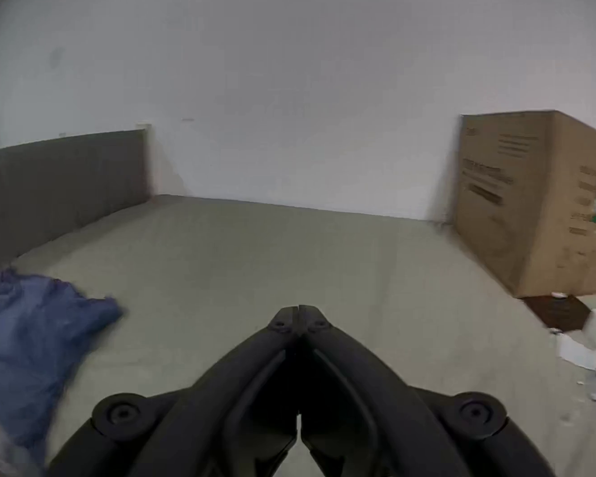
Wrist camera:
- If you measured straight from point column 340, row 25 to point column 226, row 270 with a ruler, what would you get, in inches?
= 41.4
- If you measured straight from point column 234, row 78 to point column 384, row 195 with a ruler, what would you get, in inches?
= 34.0
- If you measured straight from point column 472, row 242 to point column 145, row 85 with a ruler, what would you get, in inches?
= 66.4
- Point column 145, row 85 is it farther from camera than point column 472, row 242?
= yes
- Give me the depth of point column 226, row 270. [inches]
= 24.9
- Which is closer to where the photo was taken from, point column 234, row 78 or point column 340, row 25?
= point column 340, row 25
